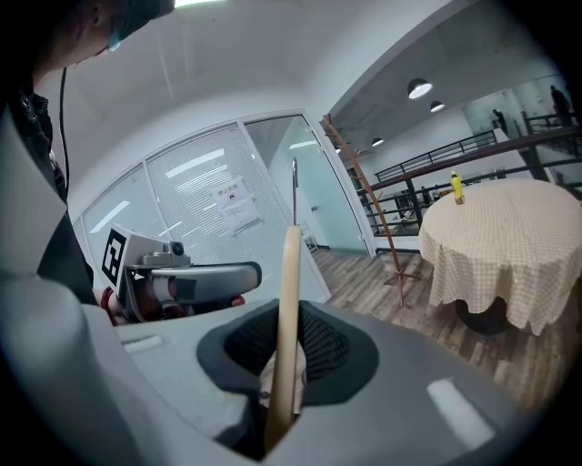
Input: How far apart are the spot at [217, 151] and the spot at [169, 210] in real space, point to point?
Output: The distance is about 0.78 metres.
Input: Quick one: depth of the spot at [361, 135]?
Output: That's 4.27 metres.
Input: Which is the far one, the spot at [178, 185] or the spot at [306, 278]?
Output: The spot at [306, 278] is deeper.
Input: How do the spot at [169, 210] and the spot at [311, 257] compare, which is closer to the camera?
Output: Pretty sure it's the spot at [169, 210].
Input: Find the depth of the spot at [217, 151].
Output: It's about 1.23 metres away.
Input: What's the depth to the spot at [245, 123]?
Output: Roughly 1.36 metres.
